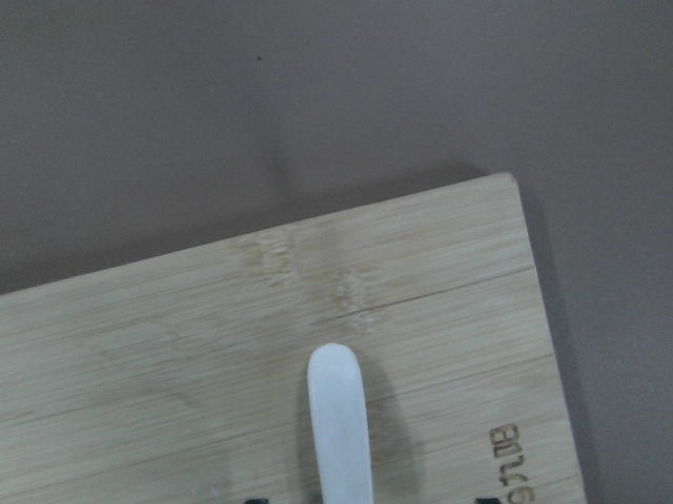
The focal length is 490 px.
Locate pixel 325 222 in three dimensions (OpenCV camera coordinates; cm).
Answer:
(-0.4, -1.1, 16.2)

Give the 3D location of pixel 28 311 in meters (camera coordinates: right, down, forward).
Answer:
(-0.099, 0.018, 0.156)

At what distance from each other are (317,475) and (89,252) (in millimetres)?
110

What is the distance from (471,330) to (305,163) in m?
0.08

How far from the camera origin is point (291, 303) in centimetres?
16.2

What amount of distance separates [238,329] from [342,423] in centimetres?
4.5

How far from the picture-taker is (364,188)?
0.582 feet

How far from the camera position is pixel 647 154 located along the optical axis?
0.18m

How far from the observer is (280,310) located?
0.16m

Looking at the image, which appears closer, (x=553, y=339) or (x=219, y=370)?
(x=219, y=370)

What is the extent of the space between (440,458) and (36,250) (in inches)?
6.21

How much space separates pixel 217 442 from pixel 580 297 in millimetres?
142

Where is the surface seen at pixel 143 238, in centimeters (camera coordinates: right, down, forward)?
(-6.8, -0.6, 17.3)

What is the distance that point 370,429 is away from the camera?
0.545ft

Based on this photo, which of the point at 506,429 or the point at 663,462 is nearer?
the point at 506,429

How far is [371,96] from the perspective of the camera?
0.577 ft

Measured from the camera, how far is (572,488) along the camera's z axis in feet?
0.56

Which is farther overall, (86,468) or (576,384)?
(576,384)

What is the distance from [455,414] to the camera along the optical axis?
0.17 m

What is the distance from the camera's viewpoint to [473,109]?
0.585ft

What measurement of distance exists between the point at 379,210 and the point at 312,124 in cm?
4.1
